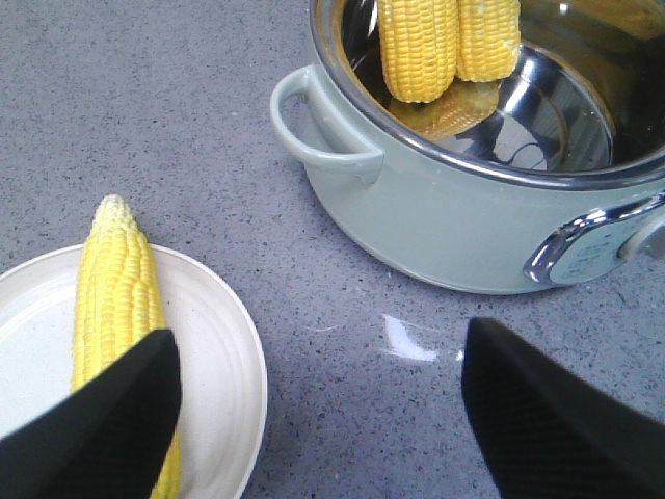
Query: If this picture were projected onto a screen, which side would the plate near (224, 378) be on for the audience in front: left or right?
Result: left
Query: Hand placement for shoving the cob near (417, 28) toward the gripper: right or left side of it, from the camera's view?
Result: right
